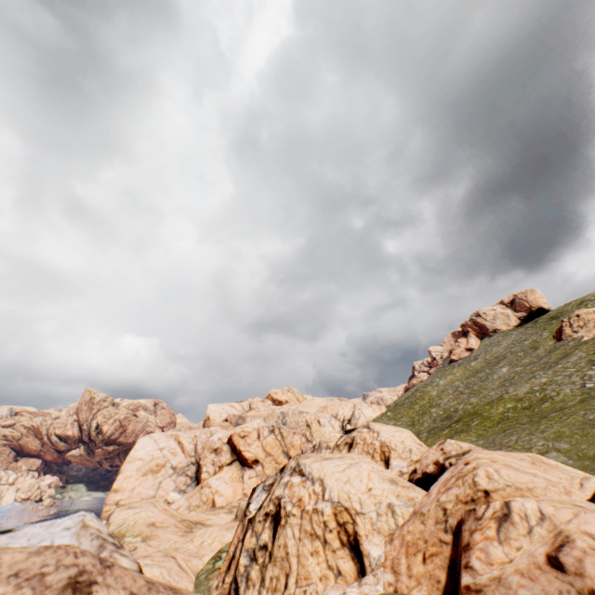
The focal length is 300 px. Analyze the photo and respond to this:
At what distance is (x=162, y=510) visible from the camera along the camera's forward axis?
31.6 m

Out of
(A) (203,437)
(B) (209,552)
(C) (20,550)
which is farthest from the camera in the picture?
(A) (203,437)

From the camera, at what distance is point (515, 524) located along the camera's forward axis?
8.80 metres

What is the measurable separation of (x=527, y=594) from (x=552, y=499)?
161 inches

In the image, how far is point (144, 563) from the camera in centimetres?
1808

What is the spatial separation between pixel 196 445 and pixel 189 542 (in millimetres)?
56428

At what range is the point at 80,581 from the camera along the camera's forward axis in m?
6.28

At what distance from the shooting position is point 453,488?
12148mm

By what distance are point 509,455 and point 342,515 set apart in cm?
959

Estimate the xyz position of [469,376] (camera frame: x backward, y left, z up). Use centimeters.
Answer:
(-7631, -4400, -2015)

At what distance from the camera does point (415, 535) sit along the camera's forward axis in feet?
39.1

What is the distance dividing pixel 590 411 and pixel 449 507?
2250cm

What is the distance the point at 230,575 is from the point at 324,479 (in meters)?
7.70

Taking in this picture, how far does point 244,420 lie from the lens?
79.6 m

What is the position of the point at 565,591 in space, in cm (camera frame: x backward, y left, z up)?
(-660, -595, -653)

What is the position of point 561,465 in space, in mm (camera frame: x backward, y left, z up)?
(-16219, -14419, -9148)

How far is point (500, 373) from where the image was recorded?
67.3 m

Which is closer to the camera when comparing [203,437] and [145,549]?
[145,549]

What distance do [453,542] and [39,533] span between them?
13.6 m

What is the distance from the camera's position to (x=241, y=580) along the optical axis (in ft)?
51.8

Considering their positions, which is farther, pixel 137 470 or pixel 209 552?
pixel 137 470

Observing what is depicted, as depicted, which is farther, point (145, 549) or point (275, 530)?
point (145, 549)

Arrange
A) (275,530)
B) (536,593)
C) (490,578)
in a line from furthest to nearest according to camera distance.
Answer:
(275,530)
(490,578)
(536,593)
